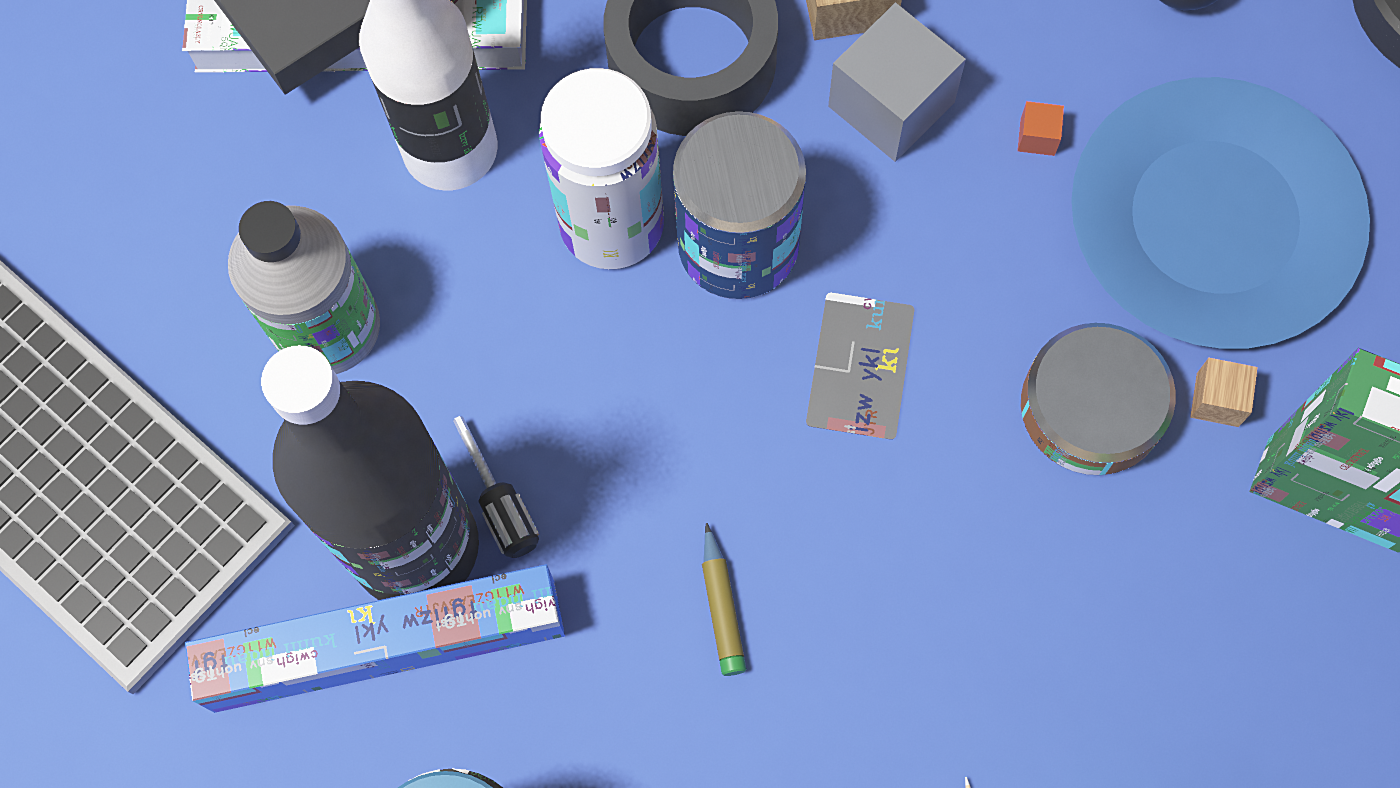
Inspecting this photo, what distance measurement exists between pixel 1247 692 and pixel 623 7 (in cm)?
54.6

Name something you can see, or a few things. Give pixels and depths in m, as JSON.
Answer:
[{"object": "block", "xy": [895, 81], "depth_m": 1.080}, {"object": "bottle", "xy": [367, 478], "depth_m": 0.843}]

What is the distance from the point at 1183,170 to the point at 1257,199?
48 mm

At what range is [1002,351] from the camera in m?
1.086

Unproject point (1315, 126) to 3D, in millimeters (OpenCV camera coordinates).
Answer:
(379, -165, 1114)

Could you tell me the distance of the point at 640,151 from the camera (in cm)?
97.9

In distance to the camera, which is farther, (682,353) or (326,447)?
(682,353)

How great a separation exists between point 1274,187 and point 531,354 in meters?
0.466

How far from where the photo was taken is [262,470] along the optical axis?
1069mm

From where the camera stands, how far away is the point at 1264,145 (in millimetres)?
1118

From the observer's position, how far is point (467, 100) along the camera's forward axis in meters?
1.038

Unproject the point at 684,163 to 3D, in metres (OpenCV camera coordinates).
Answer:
(-0.009, -0.128, 1.006)

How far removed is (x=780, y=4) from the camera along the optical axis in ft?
3.810

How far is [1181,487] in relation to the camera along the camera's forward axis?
1.058 m

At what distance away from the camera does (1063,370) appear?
104.4 cm

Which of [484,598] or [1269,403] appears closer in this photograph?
[484,598]

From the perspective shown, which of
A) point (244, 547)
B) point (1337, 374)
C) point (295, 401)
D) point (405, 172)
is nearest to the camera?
point (295, 401)

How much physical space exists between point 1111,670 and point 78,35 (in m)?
0.753
